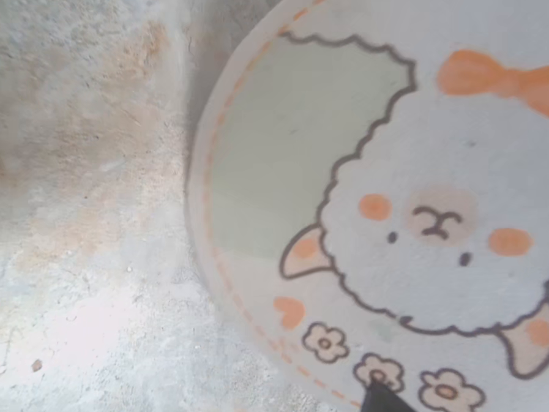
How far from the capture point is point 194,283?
18.5cm

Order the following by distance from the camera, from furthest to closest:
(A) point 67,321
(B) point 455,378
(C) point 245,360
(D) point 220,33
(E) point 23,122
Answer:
(C) point 245,360
(B) point 455,378
(D) point 220,33
(A) point 67,321
(E) point 23,122

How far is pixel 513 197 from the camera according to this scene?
0.16 meters

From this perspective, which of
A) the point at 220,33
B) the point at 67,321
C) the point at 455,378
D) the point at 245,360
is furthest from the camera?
the point at 245,360

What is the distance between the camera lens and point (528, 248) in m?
0.17

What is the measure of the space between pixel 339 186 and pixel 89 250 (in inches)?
3.86

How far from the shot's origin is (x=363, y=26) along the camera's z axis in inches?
5.68

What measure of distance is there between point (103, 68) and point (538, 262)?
0.17 m

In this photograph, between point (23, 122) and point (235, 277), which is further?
point (235, 277)

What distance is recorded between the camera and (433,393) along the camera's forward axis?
19.5 centimetres

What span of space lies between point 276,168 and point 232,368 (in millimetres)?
101

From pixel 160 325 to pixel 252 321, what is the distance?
1.62 inches

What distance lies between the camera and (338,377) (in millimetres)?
198

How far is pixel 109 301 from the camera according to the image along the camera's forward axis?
0.16 meters

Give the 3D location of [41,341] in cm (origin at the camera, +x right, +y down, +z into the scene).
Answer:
(-8.3, 4.6, 13.9)

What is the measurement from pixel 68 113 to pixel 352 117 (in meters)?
0.10

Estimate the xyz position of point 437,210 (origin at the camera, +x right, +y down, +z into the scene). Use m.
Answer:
(0.057, 0.001, 0.168)

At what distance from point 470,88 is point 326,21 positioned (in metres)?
0.05

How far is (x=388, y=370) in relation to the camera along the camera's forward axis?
0.636 feet

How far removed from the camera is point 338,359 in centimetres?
19.5

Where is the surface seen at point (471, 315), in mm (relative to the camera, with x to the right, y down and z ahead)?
(71, 37, 182)

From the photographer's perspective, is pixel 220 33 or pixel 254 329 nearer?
pixel 220 33

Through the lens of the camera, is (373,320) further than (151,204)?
Yes
